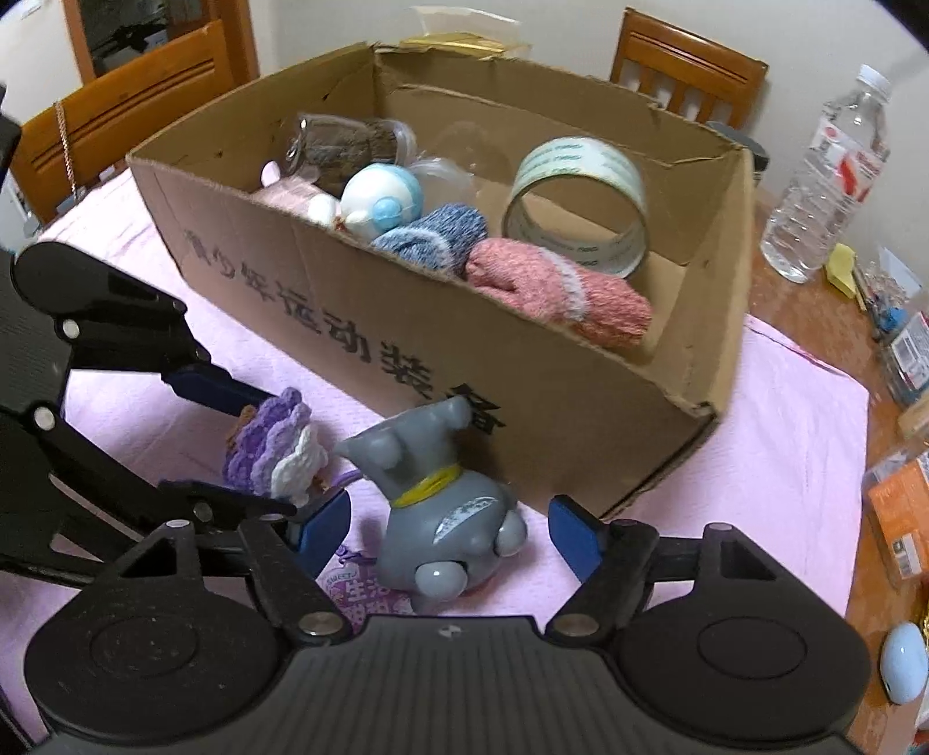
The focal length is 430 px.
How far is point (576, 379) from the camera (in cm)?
10.2
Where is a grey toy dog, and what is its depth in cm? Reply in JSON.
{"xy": [453, 522], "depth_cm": 12.4}
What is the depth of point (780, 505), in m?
0.18
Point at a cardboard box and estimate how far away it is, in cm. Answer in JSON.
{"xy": [588, 423], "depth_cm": 11.2}
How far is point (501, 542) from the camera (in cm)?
13.0
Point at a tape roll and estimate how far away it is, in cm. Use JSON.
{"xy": [569, 155], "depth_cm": 18.9}
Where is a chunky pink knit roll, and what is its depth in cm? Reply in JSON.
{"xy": [524, 276], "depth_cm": 17.6}
